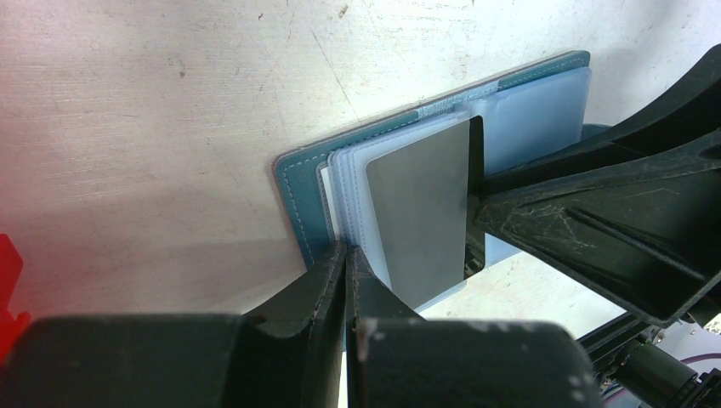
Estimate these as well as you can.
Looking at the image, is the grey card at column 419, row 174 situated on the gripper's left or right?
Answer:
right
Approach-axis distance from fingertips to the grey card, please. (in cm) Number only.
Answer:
2.3
